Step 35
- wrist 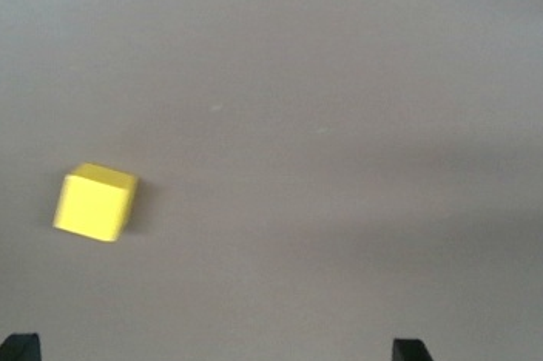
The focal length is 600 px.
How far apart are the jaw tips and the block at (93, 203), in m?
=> ~0.367 m
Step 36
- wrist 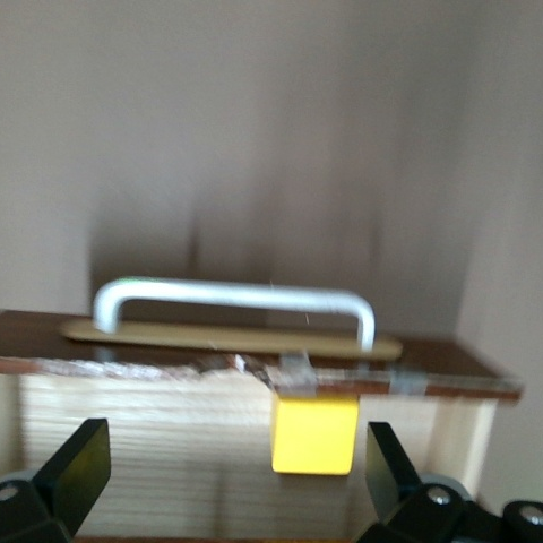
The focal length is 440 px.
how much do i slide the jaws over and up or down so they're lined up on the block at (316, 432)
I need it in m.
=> 0.041 m right, then 0.056 m down
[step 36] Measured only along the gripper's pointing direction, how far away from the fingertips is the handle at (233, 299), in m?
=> ~0.120 m
